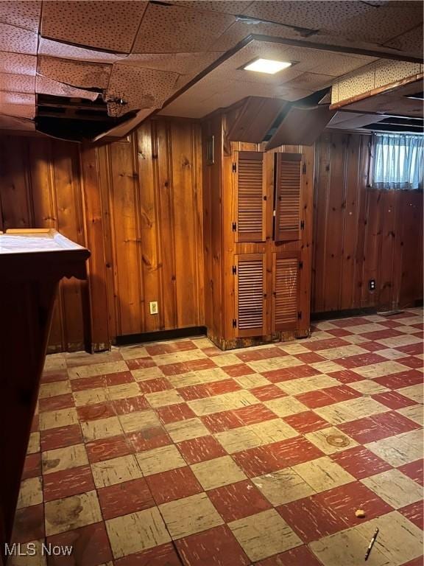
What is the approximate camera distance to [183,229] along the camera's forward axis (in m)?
3.98

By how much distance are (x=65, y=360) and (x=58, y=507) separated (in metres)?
1.90

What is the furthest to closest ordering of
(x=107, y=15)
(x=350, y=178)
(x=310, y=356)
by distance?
(x=350, y=178)
(x=310, y=356)
(x=107, y=15)

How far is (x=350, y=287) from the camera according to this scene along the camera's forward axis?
192 inches

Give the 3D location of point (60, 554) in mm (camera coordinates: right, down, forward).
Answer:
(-590, 1059, 1565)

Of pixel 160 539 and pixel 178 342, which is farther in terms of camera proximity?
pixel 178 342

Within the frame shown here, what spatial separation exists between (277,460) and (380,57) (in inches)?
87.4

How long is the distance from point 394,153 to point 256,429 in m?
3.74

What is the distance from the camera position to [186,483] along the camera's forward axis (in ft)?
6.44

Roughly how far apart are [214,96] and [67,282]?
2063mm

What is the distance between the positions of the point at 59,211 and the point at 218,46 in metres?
2.28

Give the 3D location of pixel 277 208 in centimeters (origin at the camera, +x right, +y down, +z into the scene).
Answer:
(60, -69, 371)

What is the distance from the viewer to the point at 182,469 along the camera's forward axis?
2068mm

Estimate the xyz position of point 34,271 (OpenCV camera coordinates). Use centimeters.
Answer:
(-52, -3, 118)

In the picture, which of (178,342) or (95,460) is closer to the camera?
(95,460)

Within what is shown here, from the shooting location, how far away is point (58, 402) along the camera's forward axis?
279 cm

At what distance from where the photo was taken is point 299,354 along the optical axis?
144 inches

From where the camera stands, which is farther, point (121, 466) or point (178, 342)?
point (178, 342)

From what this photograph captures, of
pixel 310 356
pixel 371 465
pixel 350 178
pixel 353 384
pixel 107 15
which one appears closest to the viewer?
pixel 107 15

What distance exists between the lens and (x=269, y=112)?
3217mm

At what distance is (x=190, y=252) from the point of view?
405 cm

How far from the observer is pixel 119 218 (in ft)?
12.3

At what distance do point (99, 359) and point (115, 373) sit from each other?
0.38m
